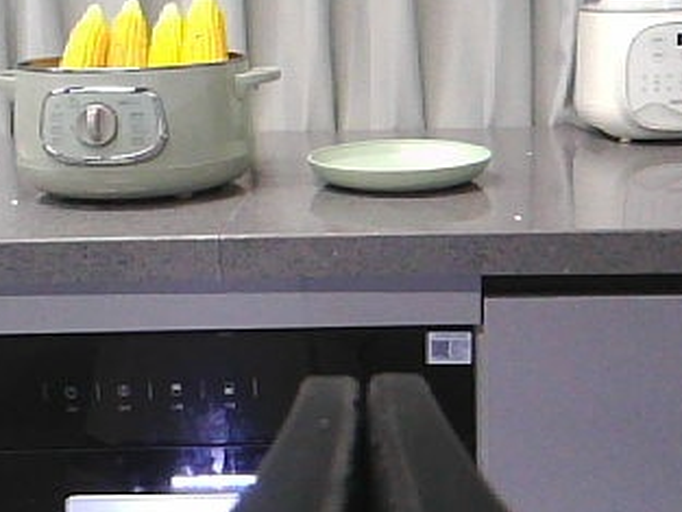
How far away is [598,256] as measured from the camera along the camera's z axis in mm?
917

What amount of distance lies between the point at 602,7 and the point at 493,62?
7.79 inches

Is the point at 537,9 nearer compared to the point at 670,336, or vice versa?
the point at 670,336

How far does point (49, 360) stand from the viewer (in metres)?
0.975

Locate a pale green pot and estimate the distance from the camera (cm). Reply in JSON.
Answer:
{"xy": [127, 127], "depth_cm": 100.7}

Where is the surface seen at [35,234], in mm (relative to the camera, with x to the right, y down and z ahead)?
(-265, -20, 957)

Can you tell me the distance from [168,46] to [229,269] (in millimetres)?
341

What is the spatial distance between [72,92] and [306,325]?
12.15 inches

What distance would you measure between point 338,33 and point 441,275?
662mm

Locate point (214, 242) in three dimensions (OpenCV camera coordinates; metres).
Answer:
(-0.107, -0.011, 0.927)

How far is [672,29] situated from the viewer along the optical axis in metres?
1.274

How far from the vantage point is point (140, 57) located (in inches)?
45.95

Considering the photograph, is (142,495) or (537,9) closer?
(142,495)

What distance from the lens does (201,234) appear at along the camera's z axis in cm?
93.9

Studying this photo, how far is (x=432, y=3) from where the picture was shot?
149.4cm

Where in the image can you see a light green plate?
(397, 164)

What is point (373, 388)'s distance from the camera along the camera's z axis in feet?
0.382

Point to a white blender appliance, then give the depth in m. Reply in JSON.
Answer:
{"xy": [663, 1], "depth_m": 1.309}

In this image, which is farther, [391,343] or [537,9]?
[537,9]

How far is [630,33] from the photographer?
4.212 ft
